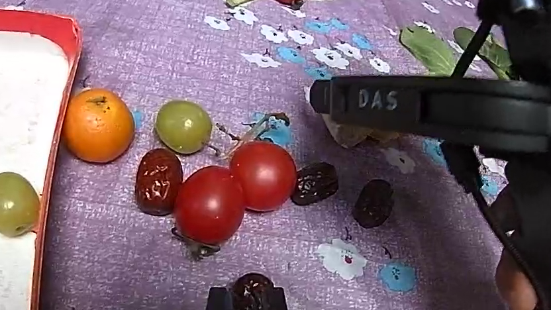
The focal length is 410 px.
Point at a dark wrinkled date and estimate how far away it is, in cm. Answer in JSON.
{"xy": [160, 173], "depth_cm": 17.5}
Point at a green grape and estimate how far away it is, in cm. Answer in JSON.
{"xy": [9, 203], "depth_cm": 14.3}
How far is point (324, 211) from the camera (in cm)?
20.8
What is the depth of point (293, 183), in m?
0.189
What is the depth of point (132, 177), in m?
0.188
